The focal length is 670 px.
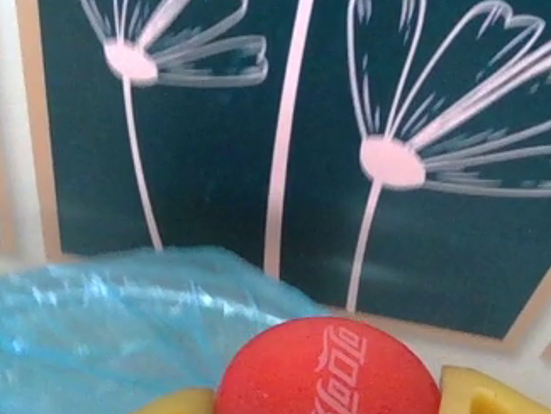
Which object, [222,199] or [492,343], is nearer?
[222,199]

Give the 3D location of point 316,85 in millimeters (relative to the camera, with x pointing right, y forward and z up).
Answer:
(21, 339, 62)

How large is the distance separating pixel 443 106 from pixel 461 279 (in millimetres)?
135

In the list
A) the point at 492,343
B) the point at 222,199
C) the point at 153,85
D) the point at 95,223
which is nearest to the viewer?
the point at 153,85

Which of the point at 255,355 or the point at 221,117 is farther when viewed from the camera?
the point at 221,117

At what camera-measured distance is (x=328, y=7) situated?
308 millimetres

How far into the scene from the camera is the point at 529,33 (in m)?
0.302

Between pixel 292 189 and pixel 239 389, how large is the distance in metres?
0.309

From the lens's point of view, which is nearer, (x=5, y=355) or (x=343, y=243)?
(x=5, y=355)

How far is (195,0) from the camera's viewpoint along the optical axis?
1.036 ft

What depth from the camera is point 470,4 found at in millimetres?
296

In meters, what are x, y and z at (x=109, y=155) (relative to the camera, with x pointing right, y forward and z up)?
(-0.096, 0.392, 0.030)

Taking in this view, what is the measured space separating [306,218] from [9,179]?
18.3 cm

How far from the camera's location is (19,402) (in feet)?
0.820

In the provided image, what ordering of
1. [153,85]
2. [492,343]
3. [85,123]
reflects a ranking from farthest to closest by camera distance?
[492,343] → [85,123] → [153,85]

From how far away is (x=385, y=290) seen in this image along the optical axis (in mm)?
442

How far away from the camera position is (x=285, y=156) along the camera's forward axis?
374 millimetres

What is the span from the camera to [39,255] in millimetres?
465

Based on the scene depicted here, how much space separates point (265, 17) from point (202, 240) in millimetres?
165

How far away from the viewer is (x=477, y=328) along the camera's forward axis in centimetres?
45.5

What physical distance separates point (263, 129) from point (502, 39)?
0.431 feet

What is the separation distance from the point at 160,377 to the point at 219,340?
3.0 centimetres

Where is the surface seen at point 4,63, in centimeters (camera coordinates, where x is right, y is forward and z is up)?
(-14.3, 35.7, 7.6)
